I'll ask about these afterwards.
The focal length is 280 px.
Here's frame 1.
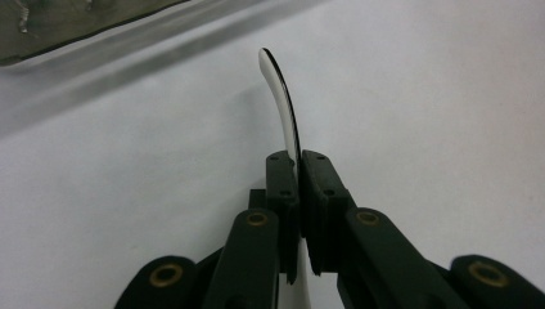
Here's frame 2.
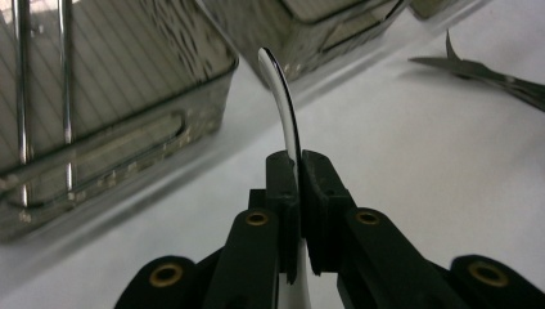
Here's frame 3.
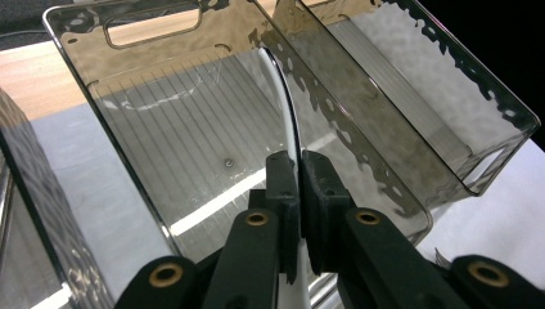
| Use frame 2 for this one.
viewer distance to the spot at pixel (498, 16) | 337 millimetres |
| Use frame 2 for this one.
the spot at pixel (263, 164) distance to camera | 208 millimetres |
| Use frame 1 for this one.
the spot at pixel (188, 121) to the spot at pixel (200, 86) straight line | 16 millimetres |
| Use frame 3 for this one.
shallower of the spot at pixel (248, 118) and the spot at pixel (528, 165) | the spot at pixel (248, 118) |
